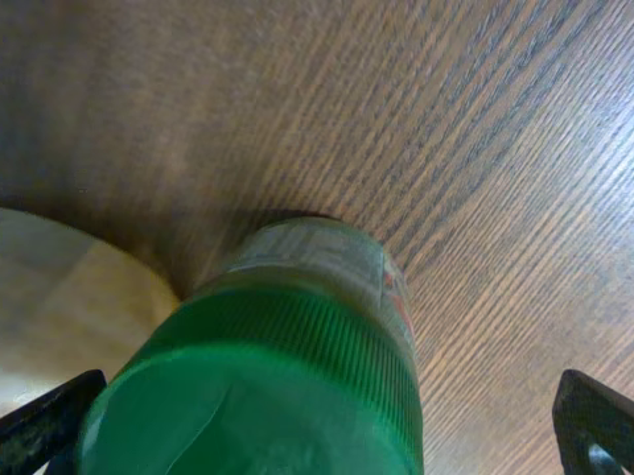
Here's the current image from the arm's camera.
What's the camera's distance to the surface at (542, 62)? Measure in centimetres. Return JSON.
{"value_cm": 12.3}

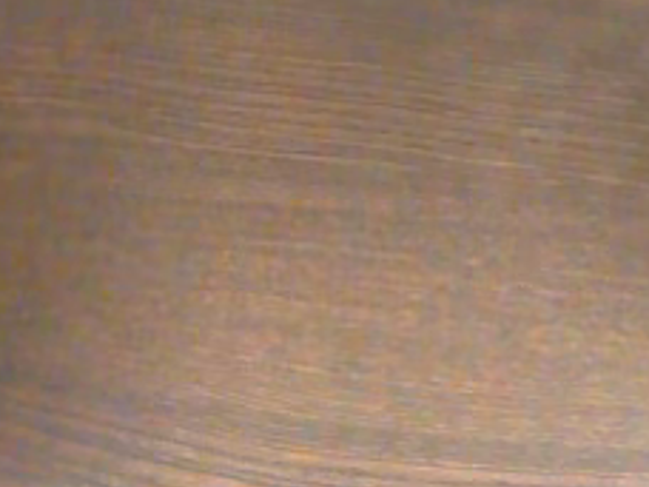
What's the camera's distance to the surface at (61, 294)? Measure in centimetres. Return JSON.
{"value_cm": 48.9}

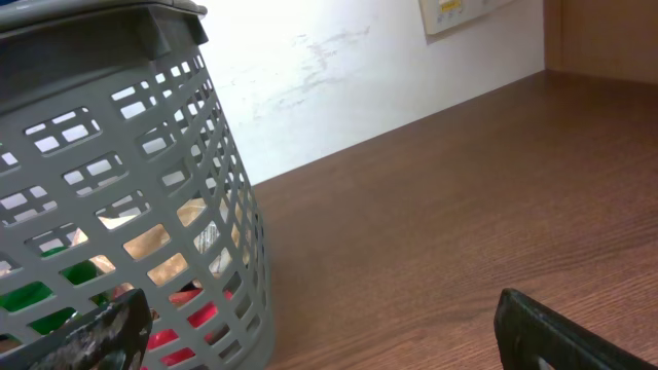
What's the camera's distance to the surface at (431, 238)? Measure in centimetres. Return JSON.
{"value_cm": 35.6}

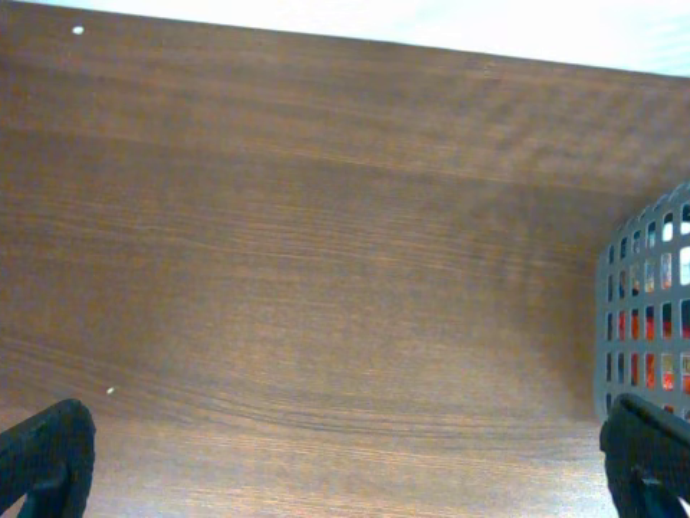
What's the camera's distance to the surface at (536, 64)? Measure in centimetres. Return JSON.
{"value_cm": 50.8}

